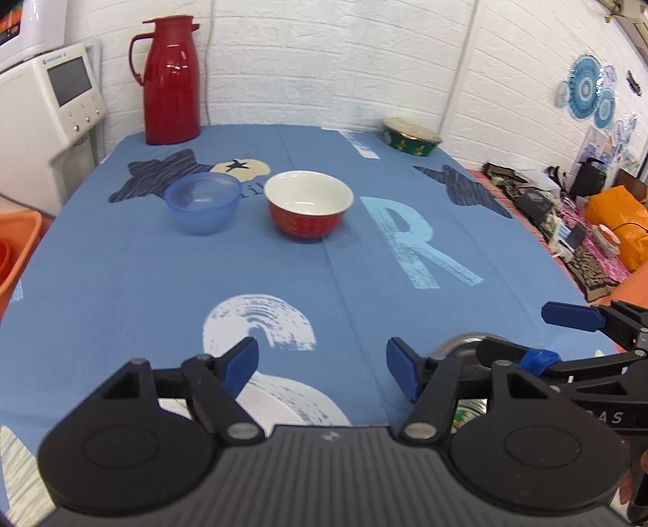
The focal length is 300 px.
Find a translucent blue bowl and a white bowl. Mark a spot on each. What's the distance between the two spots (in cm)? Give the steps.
Translucent blue bowl: at (203, 202), depth ≈ 38.9 cm
White bowl: at (304, 193), depth ≈ 39.7 cm
Offset in the image plane ≈ 14.4 cm
Depth offset = 39.7 - 38.9 = 0.8 cm
Distance = √(offset in the image plane² + depth offset²) = √(14.4² + 0.8²) = 14.4 cm
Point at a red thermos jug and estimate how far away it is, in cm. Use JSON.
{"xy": [172, 73], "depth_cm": 45.6}
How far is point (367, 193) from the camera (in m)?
0.489
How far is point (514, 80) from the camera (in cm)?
71.2
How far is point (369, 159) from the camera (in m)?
0.611
